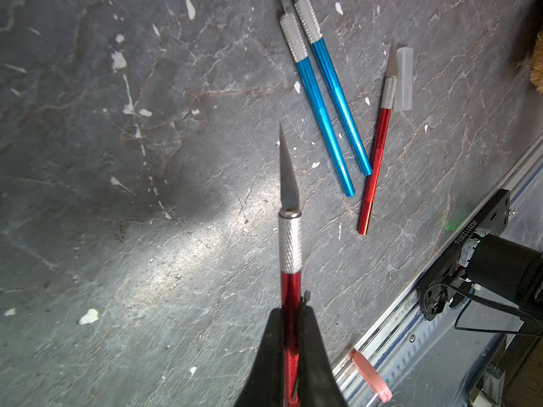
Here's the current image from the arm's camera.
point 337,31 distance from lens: 13 cm
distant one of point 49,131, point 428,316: point 428,316
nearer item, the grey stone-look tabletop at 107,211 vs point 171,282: the grey stone-look tabletop at 107,211
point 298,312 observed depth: 8 cm
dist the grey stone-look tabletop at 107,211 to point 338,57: 15 cm
